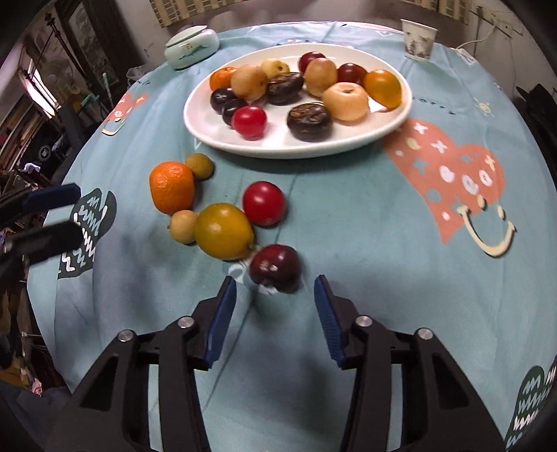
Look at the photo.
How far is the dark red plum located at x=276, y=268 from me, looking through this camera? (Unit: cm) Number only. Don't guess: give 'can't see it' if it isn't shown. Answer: 12.6
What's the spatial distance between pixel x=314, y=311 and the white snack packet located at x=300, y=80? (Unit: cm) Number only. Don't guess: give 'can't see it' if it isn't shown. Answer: can't see it
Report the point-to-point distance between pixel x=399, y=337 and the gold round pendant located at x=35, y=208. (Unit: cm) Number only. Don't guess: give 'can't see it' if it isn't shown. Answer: can't see it
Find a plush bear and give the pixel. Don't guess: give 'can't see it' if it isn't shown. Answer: can't see it
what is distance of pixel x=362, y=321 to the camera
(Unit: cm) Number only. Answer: 7.4
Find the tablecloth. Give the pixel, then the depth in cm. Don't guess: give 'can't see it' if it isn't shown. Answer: x=383, y=243, 13.7 cm
